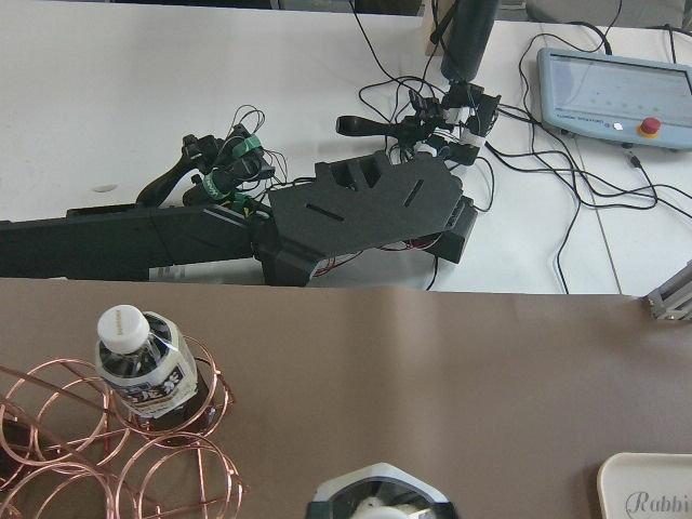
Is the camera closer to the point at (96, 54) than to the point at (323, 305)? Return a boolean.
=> false
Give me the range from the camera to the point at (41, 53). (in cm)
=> 95.3 cm
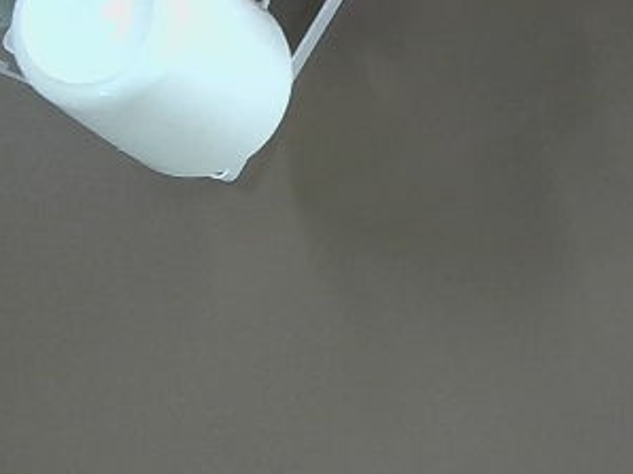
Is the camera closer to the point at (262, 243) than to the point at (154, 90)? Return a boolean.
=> false
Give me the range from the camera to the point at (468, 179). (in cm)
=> 44.0 cm
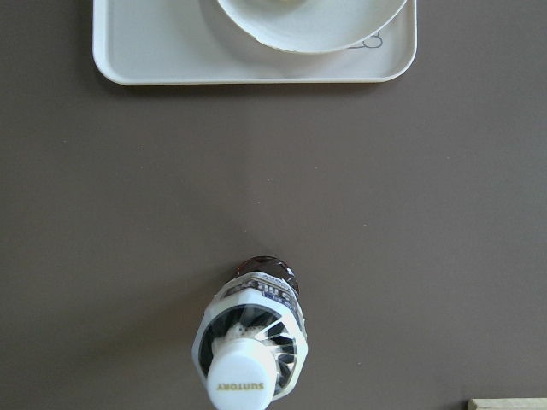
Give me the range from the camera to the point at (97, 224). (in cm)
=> 38.6 cm
